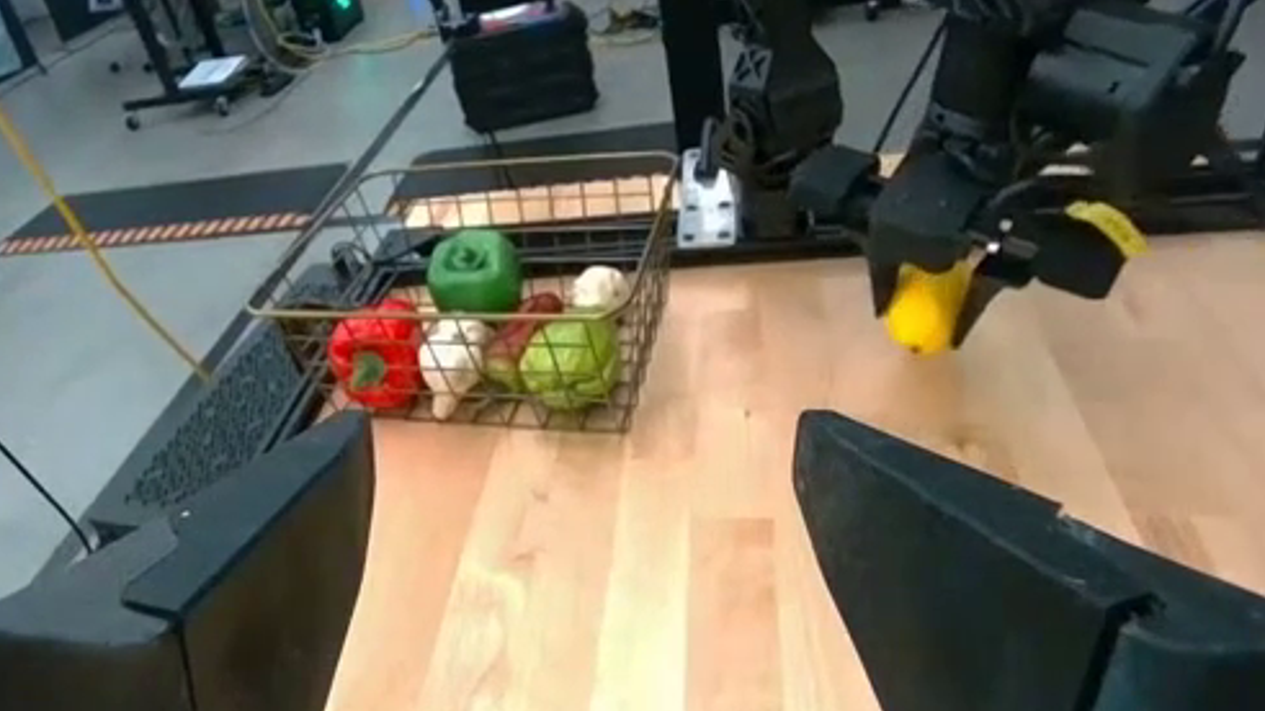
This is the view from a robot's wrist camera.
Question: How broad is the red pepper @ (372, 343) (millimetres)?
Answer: 70 millimetres

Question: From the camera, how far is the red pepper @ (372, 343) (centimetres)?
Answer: 63.4 centimetres

